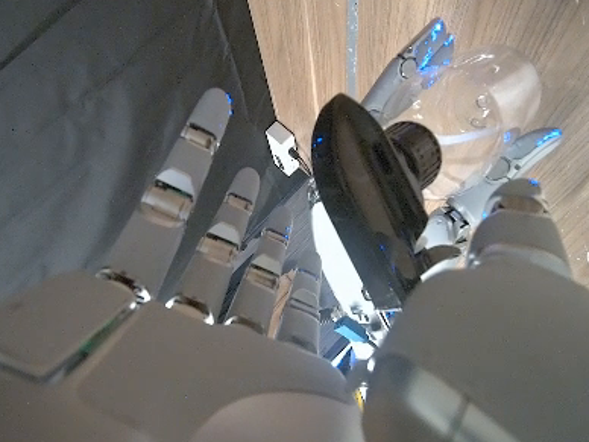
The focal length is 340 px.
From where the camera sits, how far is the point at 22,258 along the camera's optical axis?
0.599 metres

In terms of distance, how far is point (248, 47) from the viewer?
73.5 centimetres

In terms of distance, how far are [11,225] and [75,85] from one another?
25.5cm

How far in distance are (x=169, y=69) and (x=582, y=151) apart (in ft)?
2.008

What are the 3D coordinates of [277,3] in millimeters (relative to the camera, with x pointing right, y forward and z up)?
(-35, 627, 351)

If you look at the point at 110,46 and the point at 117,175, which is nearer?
the point at 110,46

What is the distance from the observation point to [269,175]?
1.027 metres

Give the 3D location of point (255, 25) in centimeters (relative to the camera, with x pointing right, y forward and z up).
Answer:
(-8.4, 72.2, 36.8)

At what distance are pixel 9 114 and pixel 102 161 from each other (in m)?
0.159

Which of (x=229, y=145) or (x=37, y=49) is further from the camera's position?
(x=229, y=145)

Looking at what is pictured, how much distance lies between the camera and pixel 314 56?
644 mm

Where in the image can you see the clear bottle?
[477, 93]

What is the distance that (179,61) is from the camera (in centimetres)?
63.7

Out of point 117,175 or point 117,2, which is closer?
point 117,2

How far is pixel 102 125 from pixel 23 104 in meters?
0.119

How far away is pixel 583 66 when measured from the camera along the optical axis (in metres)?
0.332

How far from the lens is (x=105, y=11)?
0.509m

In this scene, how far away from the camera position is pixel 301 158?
975mm
